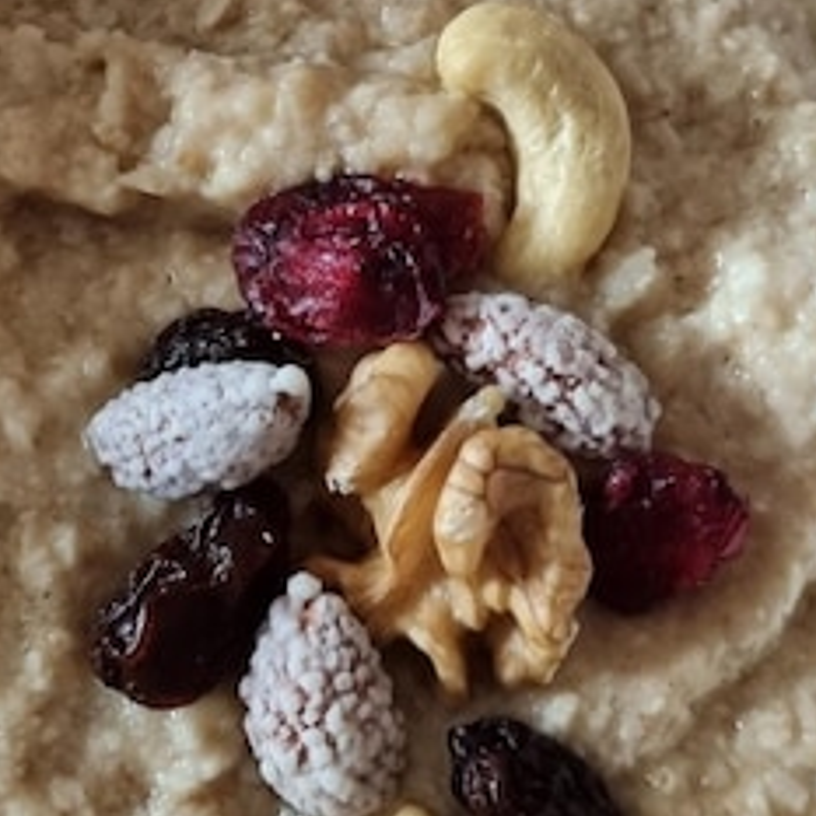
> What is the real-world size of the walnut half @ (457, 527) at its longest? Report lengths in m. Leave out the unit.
0.028
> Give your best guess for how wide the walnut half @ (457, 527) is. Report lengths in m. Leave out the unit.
0.020
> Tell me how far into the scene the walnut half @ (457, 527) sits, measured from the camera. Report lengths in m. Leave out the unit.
0.270
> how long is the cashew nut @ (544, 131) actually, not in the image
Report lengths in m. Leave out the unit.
0.021
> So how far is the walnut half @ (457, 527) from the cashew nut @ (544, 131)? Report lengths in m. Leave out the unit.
0.033
